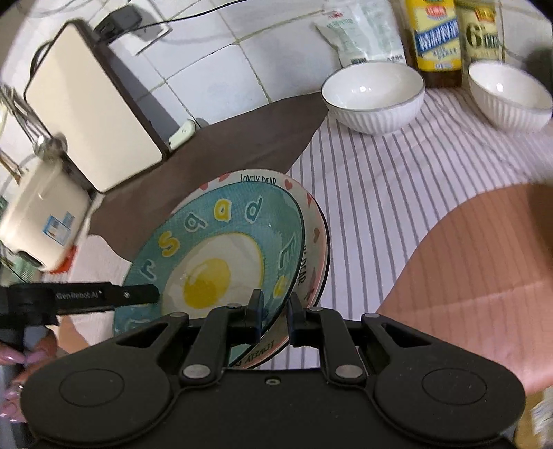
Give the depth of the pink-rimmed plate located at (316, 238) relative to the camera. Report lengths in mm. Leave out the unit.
163
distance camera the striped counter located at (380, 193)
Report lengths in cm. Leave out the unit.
22.4
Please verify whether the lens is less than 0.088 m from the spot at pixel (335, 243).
No
